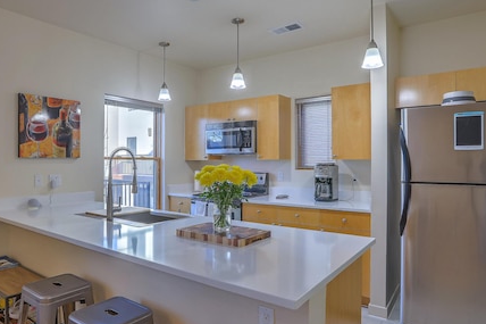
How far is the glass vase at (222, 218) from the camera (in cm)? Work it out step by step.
Endpoints: (227, 206), (225, 235)
Actual size ~ 16.3 cm
Size in the image = sqrt((227 - 225)**2 + (235 - 206)**2) = 29 px
Focal length ~ 340 px
Depth = focal length * actual size / size in the image = 340 * 16.3 / 29 = 191.1 cm
